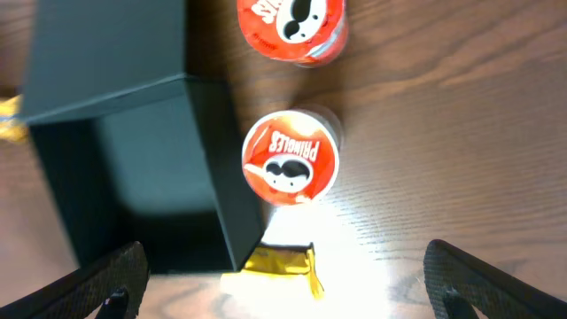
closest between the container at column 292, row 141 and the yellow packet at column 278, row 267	the container
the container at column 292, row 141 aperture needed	2.7 inches
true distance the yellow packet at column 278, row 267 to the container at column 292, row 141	6.9 inches
